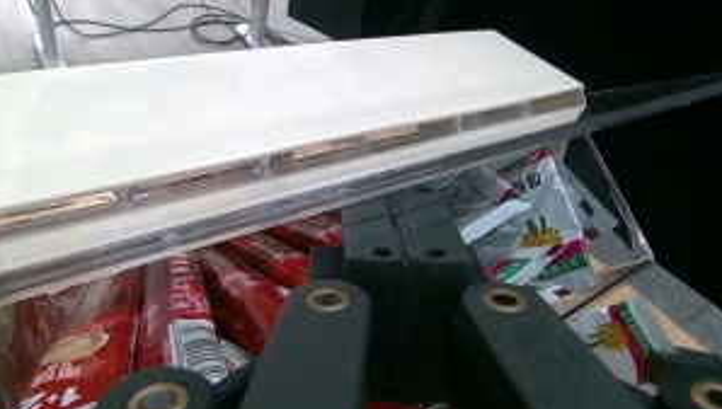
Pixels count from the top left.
Looking through the camera, the white bar seen at column 226, row 119 is about 175 millimetres away.
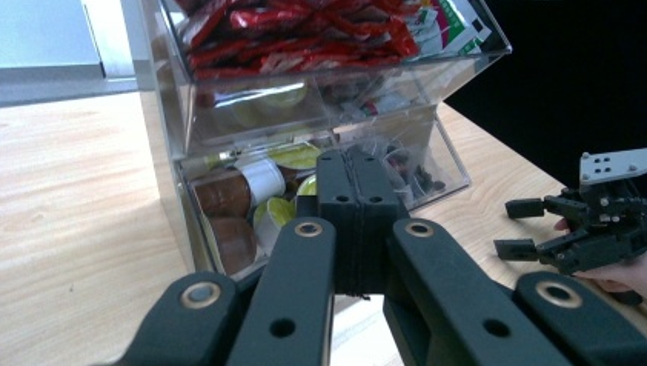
Looking through the camera, pixel column 146, row 103 is about 248 millimetres away.
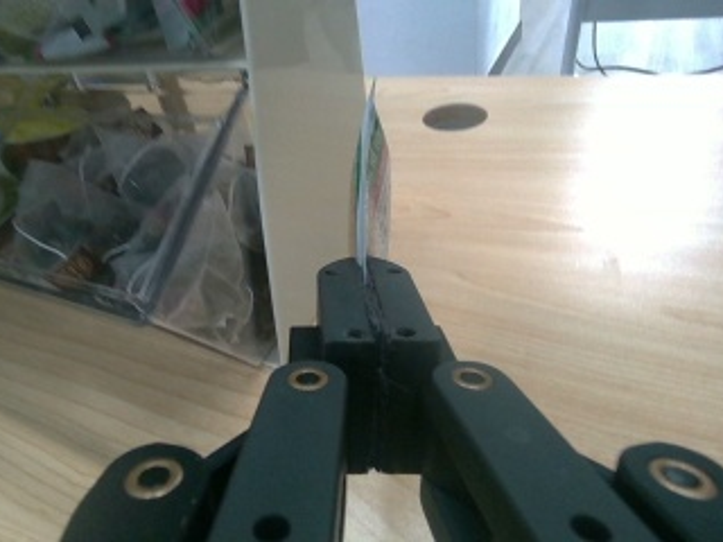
Looking through the camera, pixel column 475, row 143 is about 365 millimetres away.
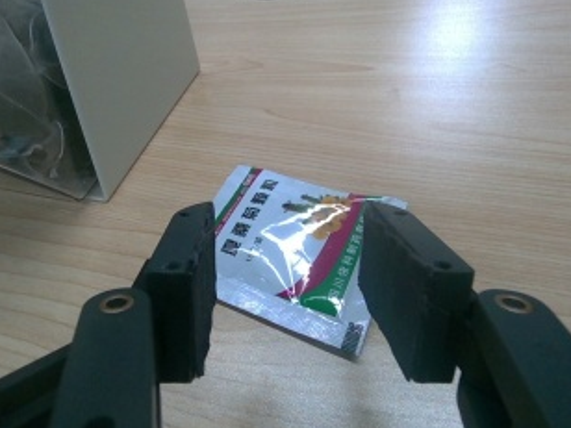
Looking through the camera, the small foil sachet seen at column 299, row 254 is about 167 millimetres away.
